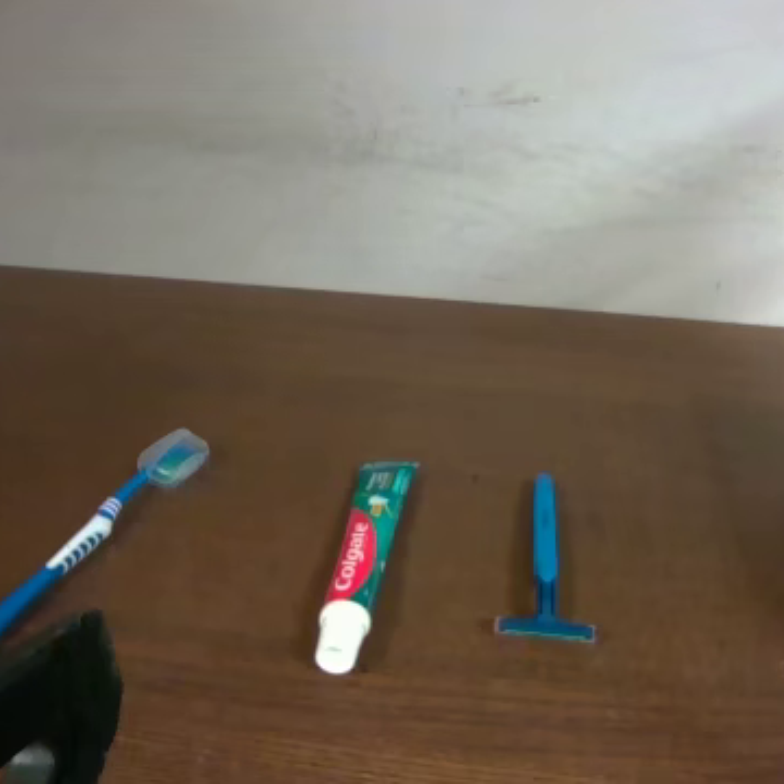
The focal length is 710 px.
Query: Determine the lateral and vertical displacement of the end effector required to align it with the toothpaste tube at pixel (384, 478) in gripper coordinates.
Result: The alignment correction needed for the toothpaste tube at pixel (384, 478) in the gripper's own frame is 4.4 cm to the left and 13.6 cm down.
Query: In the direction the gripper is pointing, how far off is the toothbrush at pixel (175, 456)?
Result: About 26.5 cm along the axis.
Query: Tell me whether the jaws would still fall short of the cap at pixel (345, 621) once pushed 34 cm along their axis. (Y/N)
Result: N.
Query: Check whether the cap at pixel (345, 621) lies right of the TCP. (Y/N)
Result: N.
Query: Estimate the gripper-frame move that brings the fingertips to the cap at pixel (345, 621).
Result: Using the gripper's own axes, the move from the fingertips to the cap at pixel (345, 621) is 4.9 cm to the left, 13.7 cm down and 14.5 cm forward.
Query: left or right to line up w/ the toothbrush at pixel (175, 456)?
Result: Left, no doubt.
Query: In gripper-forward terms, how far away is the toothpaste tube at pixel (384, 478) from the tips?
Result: The toothpaste tube at pixel (384, 478) is 25.1 cm ahead.
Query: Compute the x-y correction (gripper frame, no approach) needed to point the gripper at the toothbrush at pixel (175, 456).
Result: The sideways and vertical offset from the gripper's axis to the toothbrush at pixel (175, 456) is 16.1 cm to the left and 13.1 cm down.
